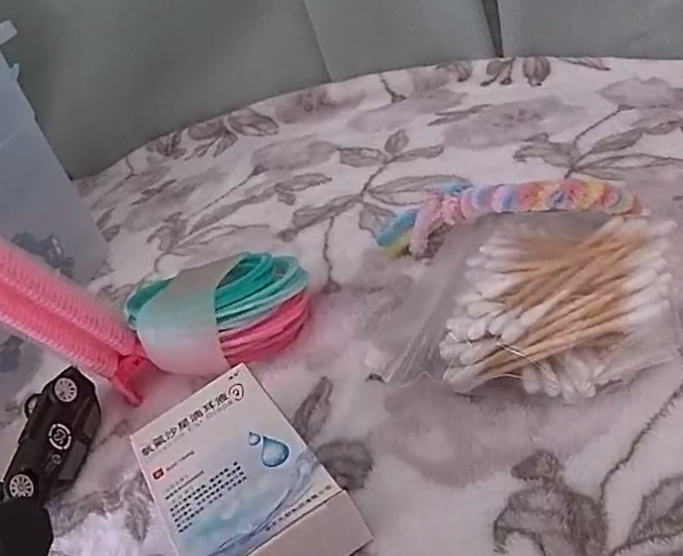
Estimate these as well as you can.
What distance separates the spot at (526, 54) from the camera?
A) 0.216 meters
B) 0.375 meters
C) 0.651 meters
B
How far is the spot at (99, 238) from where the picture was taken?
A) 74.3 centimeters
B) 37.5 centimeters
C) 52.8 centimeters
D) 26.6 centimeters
B
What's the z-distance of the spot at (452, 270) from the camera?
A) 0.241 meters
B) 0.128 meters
A
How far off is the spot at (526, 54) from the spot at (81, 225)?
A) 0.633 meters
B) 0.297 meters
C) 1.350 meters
B
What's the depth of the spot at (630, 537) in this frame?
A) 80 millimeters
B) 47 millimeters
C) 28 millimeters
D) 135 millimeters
D
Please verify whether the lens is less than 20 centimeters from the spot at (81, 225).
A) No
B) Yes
A
